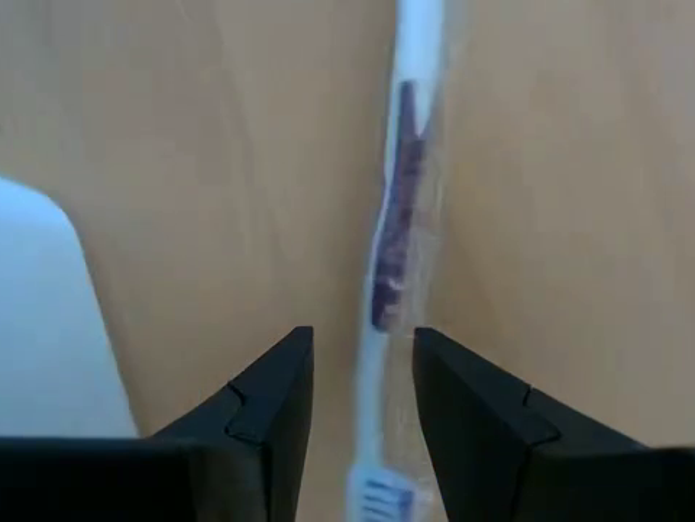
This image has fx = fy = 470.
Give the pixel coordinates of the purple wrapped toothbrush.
[400, 218]
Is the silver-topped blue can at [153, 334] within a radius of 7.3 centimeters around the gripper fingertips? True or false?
silver-topped blue can not visible
